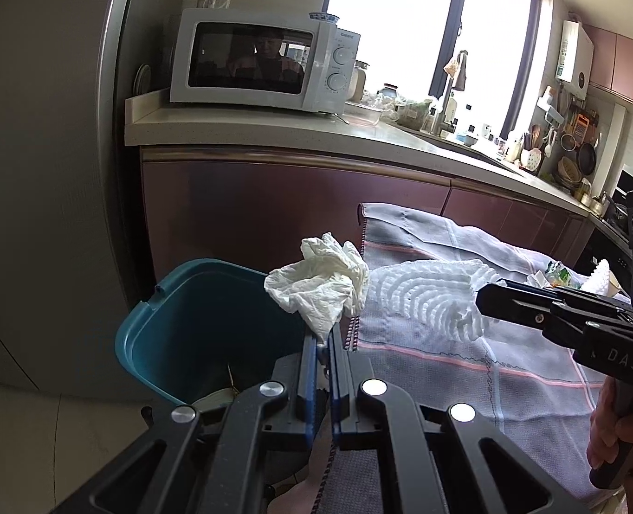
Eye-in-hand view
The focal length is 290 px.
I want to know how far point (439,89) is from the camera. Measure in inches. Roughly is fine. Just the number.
46

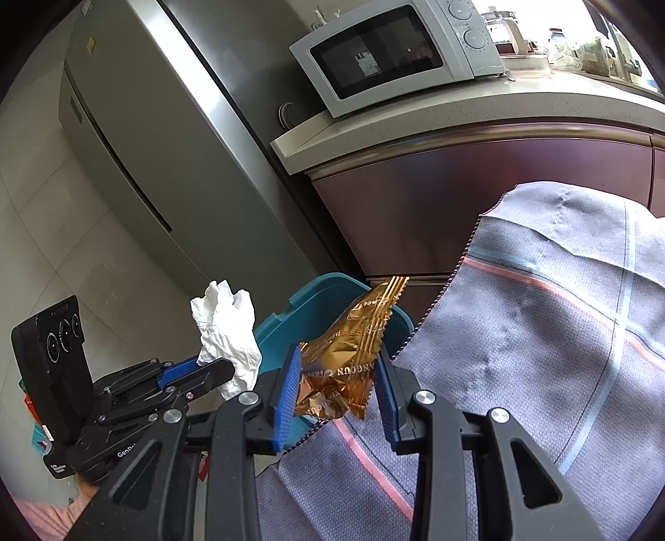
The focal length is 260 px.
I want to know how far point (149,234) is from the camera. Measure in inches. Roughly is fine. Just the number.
32

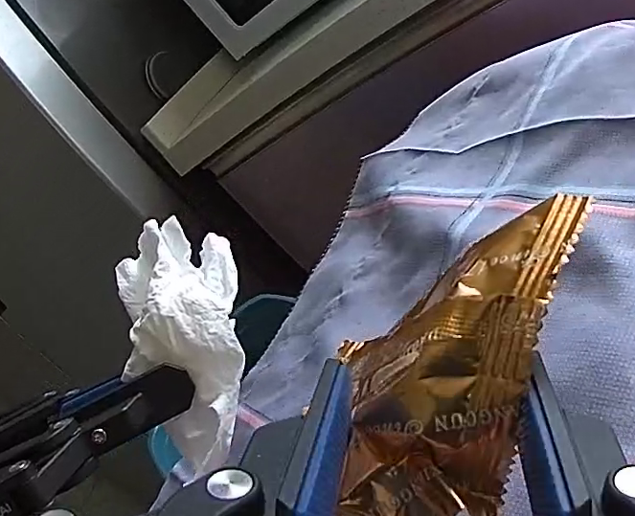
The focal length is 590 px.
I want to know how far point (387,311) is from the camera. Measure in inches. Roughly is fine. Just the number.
11

